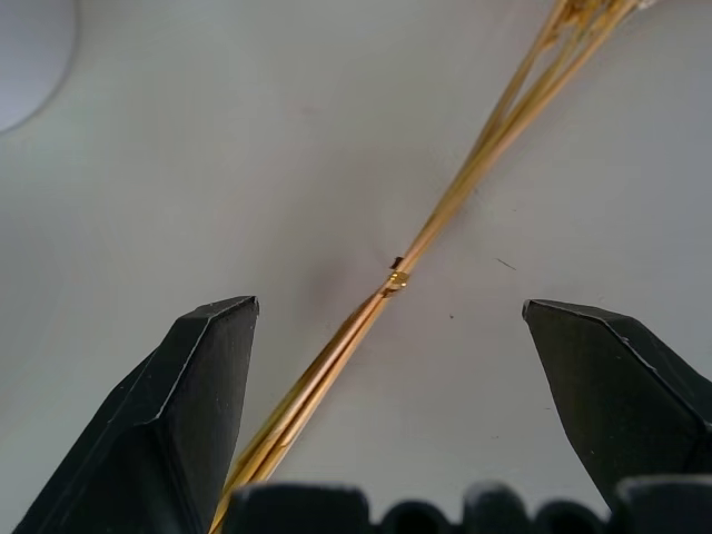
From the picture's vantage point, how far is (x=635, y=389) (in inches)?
2.68

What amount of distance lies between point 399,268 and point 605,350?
58 mm

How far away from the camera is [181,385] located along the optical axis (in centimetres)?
6.3

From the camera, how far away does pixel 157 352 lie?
2.69 inches

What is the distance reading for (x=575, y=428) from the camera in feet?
0.275

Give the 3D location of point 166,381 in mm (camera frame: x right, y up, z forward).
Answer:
(-27, -17, 64)

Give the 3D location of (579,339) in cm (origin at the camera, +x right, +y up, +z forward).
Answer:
(4.3, -1.4, 8.2)

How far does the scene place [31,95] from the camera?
0.152 meters

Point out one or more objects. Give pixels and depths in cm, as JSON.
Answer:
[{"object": "stems", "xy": [367, 317], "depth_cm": 11.8}]

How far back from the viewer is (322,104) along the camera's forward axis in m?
0.135

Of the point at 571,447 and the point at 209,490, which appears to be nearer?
the point at 209,490

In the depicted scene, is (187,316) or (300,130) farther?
(300,130)

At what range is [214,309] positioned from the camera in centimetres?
8.4

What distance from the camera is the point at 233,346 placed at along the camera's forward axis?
0.283 ft

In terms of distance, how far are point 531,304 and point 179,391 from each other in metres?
0.075

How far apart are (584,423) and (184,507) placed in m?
0.070

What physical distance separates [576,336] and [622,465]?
0.89 inches

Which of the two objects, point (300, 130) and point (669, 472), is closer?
point (669, 472)
